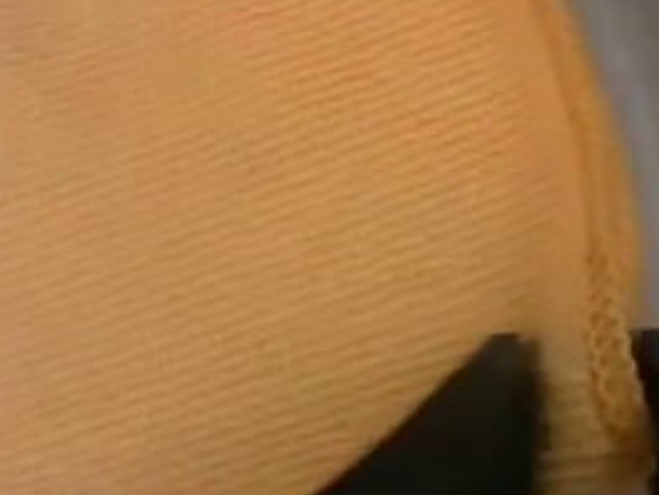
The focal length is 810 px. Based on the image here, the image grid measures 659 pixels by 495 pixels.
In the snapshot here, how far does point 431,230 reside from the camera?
0.107 meters

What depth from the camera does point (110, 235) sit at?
0.121 metres

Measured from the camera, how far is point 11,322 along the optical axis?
0.124 meters

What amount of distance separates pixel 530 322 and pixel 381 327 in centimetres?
2.0

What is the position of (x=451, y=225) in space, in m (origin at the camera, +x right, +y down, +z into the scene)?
(0.016, -0.003, 0.106)

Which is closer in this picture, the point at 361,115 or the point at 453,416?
the point at 453,416

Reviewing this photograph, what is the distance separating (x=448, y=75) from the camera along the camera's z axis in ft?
0.354

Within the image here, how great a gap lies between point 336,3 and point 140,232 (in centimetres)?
4.2

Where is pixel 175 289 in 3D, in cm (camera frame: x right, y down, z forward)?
(-2.0, 0.6, 11.7)

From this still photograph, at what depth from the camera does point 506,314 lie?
0.102 m

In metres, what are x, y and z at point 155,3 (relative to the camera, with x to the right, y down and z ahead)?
(-0.024, -0.035, 0.123)

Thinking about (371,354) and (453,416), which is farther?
(371,354)

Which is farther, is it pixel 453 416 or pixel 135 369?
pixel 135 369

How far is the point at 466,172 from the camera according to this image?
0.347 feet

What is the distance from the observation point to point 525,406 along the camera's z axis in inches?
3.52

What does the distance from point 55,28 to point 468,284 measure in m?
0.072

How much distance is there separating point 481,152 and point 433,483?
52 mm

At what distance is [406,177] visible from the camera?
0.109 m

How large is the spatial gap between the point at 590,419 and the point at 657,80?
1.75 inches

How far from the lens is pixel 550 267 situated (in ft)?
0.327

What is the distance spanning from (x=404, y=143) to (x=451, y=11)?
0.019 meters
